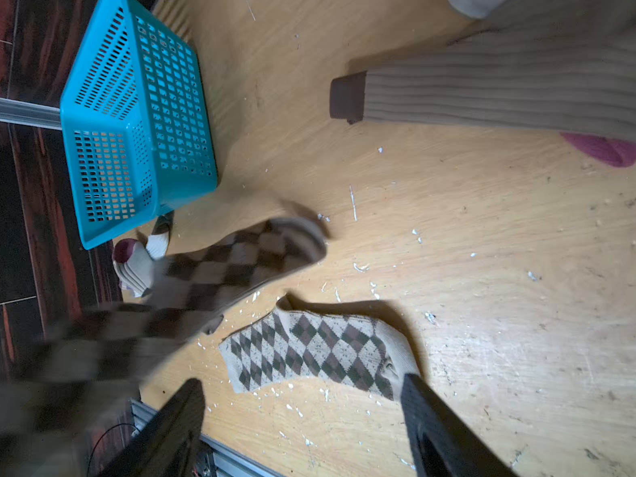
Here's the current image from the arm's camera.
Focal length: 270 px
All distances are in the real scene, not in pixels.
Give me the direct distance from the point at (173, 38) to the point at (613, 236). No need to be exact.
18 in

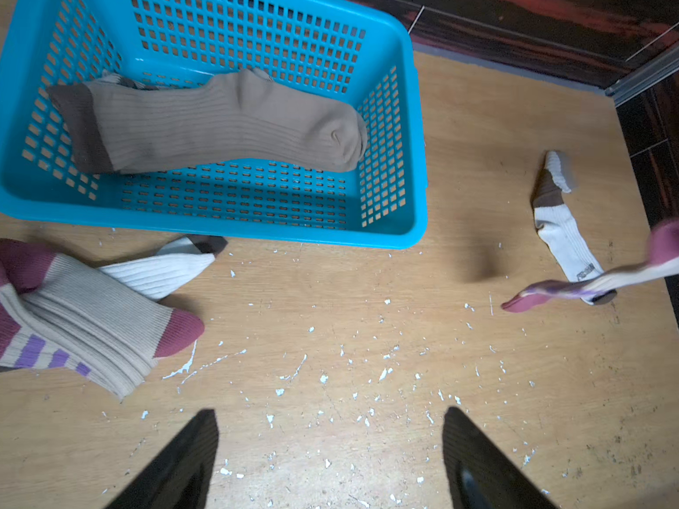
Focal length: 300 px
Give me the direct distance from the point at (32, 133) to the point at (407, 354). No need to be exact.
16 in

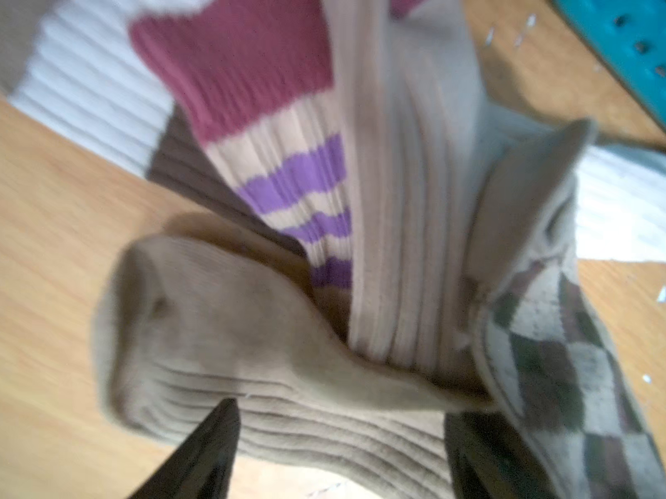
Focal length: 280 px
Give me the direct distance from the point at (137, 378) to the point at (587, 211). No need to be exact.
7 in

